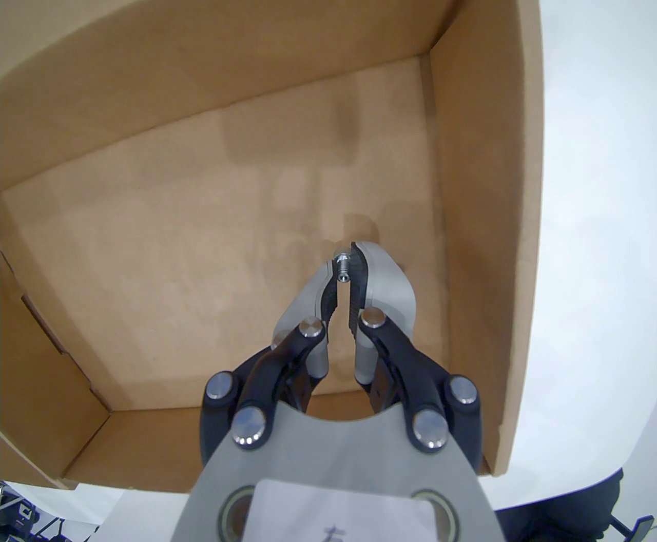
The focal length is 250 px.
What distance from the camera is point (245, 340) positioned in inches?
6.74

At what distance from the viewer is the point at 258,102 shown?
0.117m

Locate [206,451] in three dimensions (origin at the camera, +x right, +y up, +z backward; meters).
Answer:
(-0.033, -0.048, -0.058)

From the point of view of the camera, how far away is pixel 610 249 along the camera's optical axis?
0.144 meters

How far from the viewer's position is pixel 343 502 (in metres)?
0.046

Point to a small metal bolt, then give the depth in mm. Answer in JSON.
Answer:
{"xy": [342, 266], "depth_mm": 122}

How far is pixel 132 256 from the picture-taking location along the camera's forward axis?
0.149 metres

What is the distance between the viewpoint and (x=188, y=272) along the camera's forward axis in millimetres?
152

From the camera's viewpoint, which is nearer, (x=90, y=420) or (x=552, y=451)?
(x=90, y=420)

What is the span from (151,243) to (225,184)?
0.063 meters

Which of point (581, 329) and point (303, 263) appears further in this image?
point (581, 329)

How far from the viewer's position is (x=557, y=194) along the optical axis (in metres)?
0.133

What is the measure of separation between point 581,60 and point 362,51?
0.110m

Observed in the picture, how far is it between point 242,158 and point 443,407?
0.137 metres

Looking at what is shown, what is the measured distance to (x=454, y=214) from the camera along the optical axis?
4.74 inches

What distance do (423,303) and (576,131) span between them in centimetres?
12.2

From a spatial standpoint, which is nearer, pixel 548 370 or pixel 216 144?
pixel 216 144

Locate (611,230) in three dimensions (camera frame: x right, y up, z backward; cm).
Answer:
(16.6, 1.8, -14.0)
